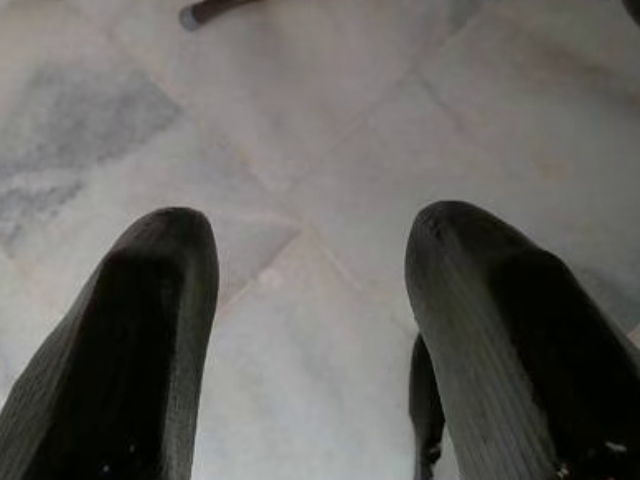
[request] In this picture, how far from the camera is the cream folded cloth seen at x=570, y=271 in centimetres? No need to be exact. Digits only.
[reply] No cream folded cloth in view.
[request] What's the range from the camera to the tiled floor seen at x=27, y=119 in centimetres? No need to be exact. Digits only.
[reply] 73
